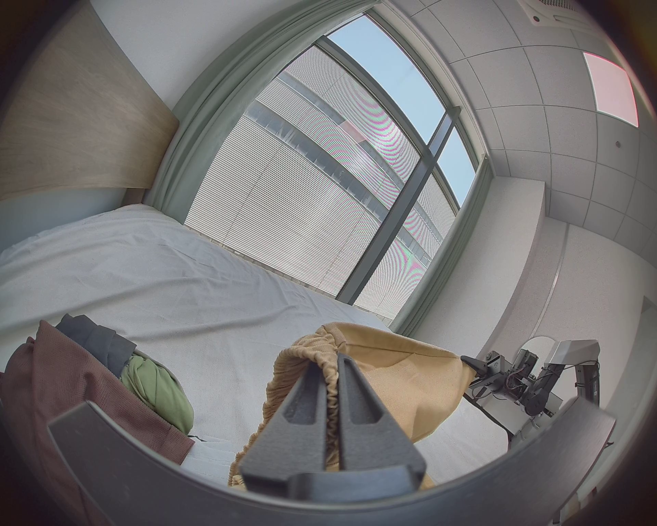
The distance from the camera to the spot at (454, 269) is 1.9 m.
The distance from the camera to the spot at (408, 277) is 1.8 m.
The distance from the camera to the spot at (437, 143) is 1.4 m.
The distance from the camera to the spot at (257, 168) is 1.0 m.
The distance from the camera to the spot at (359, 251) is 1.5 m.
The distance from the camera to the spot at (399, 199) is 1.5 m.
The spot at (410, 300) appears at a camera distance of 1.8 m.
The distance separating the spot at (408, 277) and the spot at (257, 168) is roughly 1.7 m.
